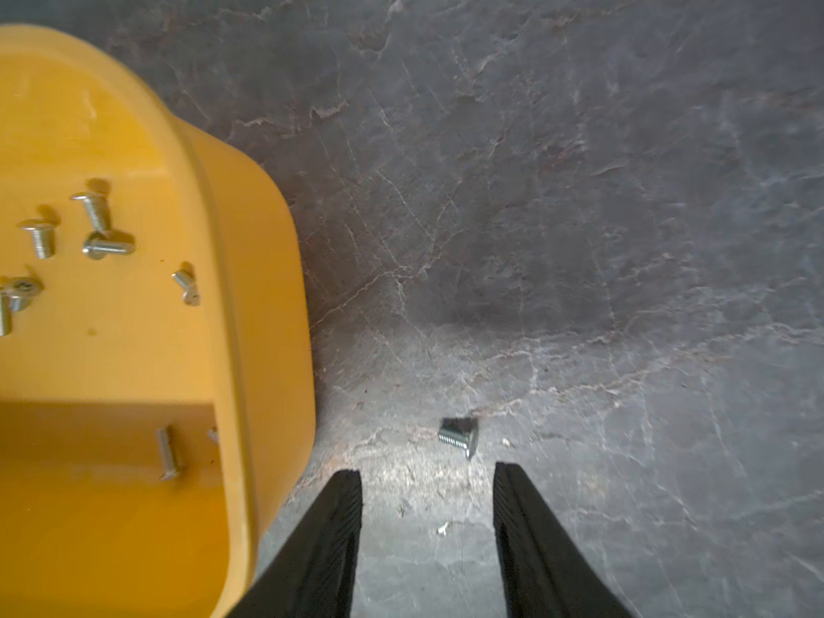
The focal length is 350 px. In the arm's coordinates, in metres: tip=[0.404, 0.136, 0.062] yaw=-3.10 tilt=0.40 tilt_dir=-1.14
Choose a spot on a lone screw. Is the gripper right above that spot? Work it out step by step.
Lone screw: pixel (458, 432)
Spot straight below the gripper: (448, 417)
Gap right in the picture ≈ 0.004 m
Gap up in the picture ≈ -0.006 m
Picture right, in the arm's axes = (cos(yaw), sin(yaw)) = (cos(-3.10), sin(-3.10)) = (-0.999, -0.042)
Picture up, in the arm's axes = (-sin(yaw), cos(yaw)) = (0.042, -0.999)
Move = gap right × picture right + gap up × picture up = 0.004 × (-0.999, -0.042) + (-0.006) × (0.042, -0.999) = (-0.004, 0.006) m
New position = tip + move = (0.404, 0.136) + (-0.004, 0.006) = (0.400, 0.142) m
Distance to move = √((-0.004)² + 0.006²) = 0.007 m
Lined up (within 0.02 m)? 0.007 < 0.02, so yes
